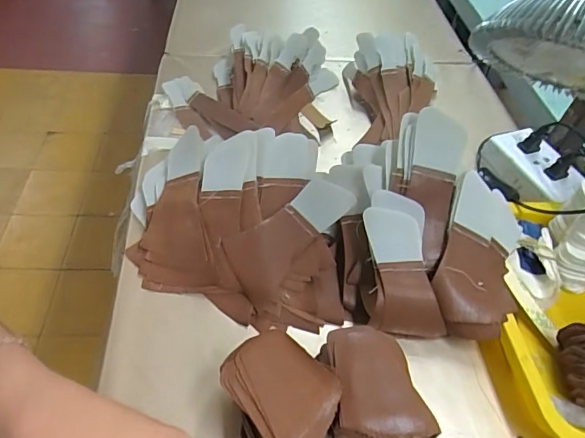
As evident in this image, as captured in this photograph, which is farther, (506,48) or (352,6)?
(352,6)

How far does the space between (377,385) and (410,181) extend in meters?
0.19

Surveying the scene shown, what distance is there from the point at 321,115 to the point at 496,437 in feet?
1.39

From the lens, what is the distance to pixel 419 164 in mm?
440

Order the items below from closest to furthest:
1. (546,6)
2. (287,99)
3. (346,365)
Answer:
(546,6)
(346,365)
(287,99)

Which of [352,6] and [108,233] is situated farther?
[108,233]

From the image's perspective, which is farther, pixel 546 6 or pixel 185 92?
pixel 185 92

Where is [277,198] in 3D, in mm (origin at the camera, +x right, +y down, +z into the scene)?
(-16, -21, 463)

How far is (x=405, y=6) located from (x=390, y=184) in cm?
73.6

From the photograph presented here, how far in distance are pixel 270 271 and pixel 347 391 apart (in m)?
0.14

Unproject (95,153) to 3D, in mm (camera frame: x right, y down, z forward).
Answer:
(-707, -236, 1587)

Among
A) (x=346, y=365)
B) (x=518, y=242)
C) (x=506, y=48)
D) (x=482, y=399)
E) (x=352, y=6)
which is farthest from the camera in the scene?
(x=352, y=6)

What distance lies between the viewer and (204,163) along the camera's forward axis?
0.48 meters

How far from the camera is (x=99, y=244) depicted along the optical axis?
130.7 centimetres

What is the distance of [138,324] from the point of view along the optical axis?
0.42 m

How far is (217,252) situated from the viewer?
0.45 metres

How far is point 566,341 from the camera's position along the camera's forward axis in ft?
1.36

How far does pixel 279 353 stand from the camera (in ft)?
1.13

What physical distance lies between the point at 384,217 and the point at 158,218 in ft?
0.76

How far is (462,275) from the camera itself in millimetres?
430

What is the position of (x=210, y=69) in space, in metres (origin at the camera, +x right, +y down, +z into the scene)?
(-0.127, -0.232, 0.690)

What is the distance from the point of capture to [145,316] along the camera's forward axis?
0.43m

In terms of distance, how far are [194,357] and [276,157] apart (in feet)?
0.70
